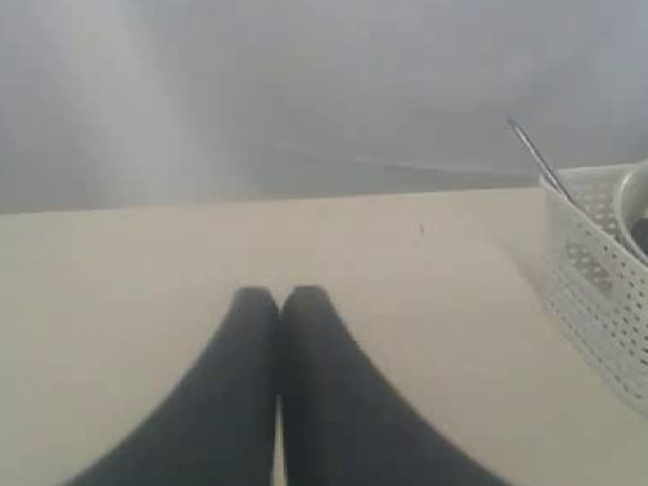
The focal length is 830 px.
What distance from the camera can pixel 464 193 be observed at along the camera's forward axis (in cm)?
77.0

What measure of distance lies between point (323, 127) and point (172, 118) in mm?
161

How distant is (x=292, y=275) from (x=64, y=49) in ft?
1.06

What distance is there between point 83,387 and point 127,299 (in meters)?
0.10

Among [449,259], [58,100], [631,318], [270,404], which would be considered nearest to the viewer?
[270,404]

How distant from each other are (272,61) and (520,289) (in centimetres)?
34.6

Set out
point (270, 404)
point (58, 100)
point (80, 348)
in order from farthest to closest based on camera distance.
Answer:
1. point (58, 100)
2. point (80, 348)
3. point (270, 404)

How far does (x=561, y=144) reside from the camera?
0.95 metres

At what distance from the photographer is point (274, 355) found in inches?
3.83

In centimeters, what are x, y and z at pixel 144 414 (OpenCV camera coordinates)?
(-9.9, 9.3, 46.7)

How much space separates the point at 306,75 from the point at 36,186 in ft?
0.95

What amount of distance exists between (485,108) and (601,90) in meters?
0.13

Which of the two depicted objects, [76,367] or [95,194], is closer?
[76,367]

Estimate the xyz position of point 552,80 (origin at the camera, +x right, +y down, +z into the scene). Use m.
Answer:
(0.245, -0.175, 0.890)

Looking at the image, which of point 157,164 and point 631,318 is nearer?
point 631,318

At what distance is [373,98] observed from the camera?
34.00 inches

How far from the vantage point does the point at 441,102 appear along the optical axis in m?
0.88

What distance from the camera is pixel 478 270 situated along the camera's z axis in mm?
633

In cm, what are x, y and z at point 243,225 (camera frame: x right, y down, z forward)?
(-6.7, -1.5, 69.0)

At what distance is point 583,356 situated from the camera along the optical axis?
1.715 ft

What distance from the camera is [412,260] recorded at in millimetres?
643

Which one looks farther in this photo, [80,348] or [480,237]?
[480,237]

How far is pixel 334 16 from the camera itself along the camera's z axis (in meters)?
0.79
